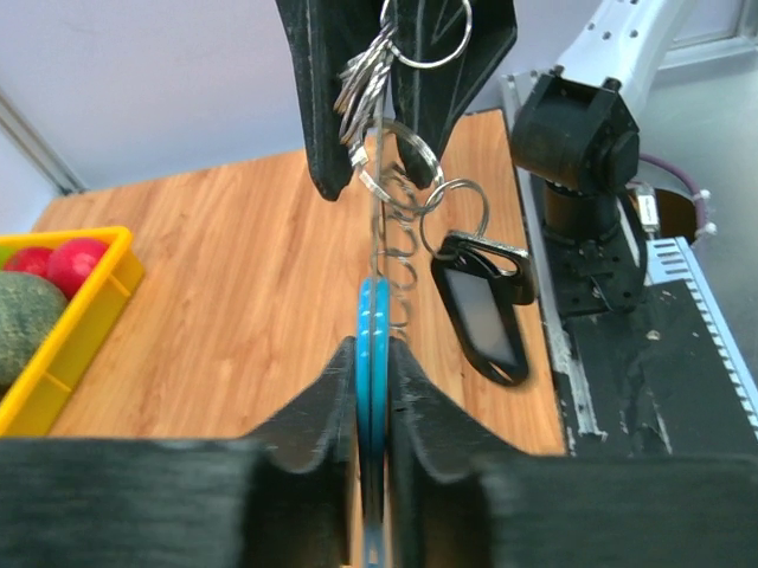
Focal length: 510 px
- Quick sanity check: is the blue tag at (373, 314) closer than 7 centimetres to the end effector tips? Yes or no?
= yes
